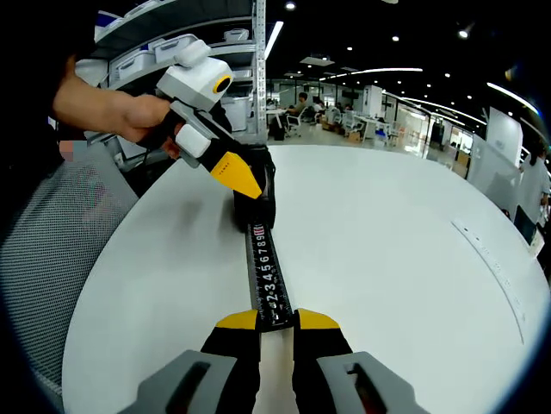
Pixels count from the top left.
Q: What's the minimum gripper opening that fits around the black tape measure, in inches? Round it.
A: Maybe 1 inch.
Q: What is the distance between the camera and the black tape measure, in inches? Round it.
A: It's roughly 6 inches from the lens.
